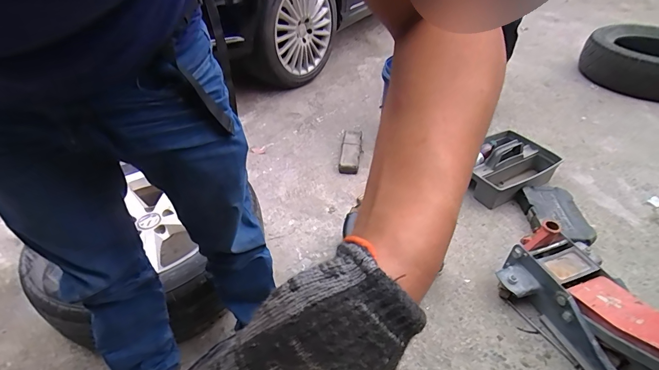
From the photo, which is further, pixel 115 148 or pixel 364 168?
pixel 364 168

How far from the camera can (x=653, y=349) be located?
2.302ft

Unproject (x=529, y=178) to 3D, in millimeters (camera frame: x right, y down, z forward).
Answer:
(701, -24, 1243)

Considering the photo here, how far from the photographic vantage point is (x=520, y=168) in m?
1.27

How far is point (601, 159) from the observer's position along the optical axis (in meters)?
1.19

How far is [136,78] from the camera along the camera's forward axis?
0.46m

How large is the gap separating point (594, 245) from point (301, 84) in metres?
1.58

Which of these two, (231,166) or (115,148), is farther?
(231,166)

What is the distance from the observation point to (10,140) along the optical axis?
1.449 ft

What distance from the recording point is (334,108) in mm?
1892

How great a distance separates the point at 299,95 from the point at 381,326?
1950 mm

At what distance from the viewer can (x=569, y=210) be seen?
1122mm

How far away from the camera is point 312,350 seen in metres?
0.14

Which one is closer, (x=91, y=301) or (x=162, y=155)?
(x=162, y=155)

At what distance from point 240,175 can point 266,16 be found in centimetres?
133.9

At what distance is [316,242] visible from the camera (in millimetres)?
1285

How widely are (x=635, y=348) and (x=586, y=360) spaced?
6.04 inches

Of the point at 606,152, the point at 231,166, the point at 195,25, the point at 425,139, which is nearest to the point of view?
the point at 425,139

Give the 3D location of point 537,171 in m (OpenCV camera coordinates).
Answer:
(0.726, -0.047, 1.238)

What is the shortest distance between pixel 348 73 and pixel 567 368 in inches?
71.47

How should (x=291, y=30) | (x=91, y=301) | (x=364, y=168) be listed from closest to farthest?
(x=91, y=301) < (x=364, y=168) < (x=291, y=30)

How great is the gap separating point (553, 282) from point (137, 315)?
99.9 cm

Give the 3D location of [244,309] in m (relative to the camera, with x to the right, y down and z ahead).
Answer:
(-0.204, 0.301, 0.852)
